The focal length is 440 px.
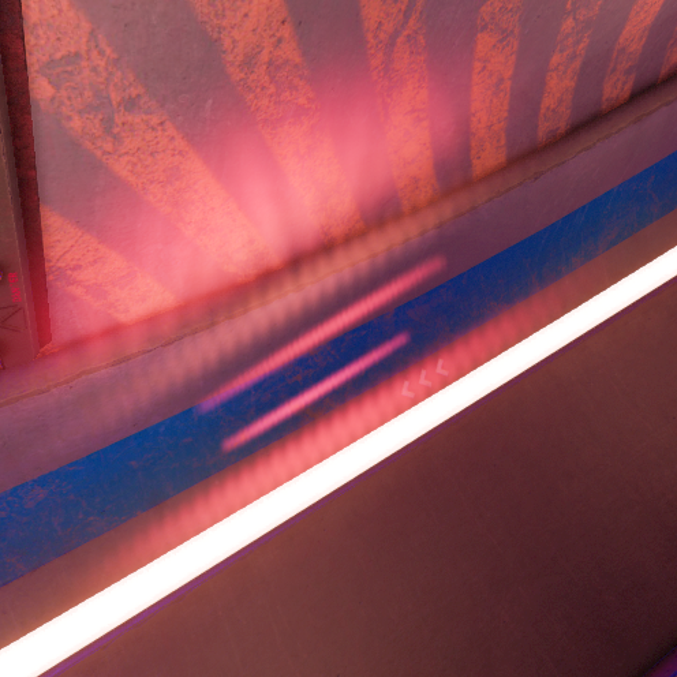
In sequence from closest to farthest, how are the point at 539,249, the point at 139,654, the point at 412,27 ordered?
the point at 412,27
the point at 139,654
the point at 539,249

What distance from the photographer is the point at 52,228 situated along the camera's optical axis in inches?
195

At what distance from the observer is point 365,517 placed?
30.3 feet

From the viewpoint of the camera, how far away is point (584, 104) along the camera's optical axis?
9.70 meters

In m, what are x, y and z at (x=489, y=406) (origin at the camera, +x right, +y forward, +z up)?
(3.66, 10.81, -1.70)

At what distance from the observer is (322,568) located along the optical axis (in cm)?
857

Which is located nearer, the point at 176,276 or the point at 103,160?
the point at 103,160

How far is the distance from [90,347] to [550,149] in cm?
988

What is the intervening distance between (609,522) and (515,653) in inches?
145

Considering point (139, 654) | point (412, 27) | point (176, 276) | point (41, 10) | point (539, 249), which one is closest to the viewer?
point (41, 10)

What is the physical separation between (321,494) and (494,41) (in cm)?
879

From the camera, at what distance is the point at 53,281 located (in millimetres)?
5482

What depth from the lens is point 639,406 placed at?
1126cm

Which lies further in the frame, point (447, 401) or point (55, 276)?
point (447, 401)

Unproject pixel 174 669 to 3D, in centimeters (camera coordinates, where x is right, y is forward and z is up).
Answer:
(-289, 713, -581)

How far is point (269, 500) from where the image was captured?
30.0 ft

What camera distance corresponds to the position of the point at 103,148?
4624 mm

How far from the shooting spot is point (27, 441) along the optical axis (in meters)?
6.07

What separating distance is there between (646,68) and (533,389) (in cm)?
725

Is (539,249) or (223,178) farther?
(539,249)

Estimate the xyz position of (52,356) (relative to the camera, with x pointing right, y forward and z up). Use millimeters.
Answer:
(-4124, 6080, -281)

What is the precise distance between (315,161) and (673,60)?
357 inches

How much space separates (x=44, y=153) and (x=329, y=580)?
837 centimetres
